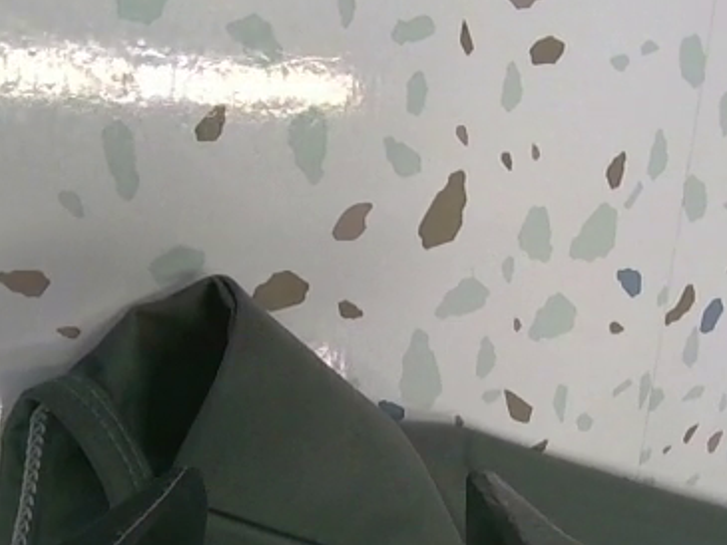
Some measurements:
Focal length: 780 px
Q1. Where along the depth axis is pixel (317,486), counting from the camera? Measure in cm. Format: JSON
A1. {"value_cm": 19.6}

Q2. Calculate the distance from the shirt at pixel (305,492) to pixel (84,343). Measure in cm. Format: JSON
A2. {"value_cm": 6.6}

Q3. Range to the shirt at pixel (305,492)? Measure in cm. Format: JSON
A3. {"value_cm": 19.5}

